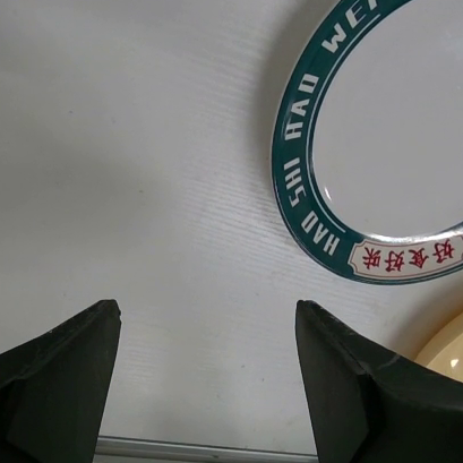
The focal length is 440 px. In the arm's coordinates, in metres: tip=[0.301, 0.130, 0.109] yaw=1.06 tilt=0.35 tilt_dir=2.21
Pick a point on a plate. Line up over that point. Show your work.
Plate: at (426, 142)
Going straight down, the gripper lands at: (182, 192)
Offset right in the picture ≈ 0.128 m
Offset up in the picture ≈ 0.021 m
Picture right, in the arm's axes = (cos(yaw), sin(yaw)) = (cos(1.06), sin(1.06)) = (0.489, 0.872)
Picture up, in the arm's axes = (-sin(yaw), cos(yaw)) = (-0.872, 0.489)
Move = offset right * picture right + offset up * picture up = 0.128 * (0.489, 0.872) + 0.021 * (-0.872, 0.489) = (0.044, 0.122) m
New position = tip + move = (0.301, 0.130) + (0.044, 0.122) = (0.345, 0.252) m
Length of the move = sqrt(0.044^2 + 0.122^2) = 0.130 m
Lined up to begin with (within 0.02 m)? 0.130 >= 0.02, so no
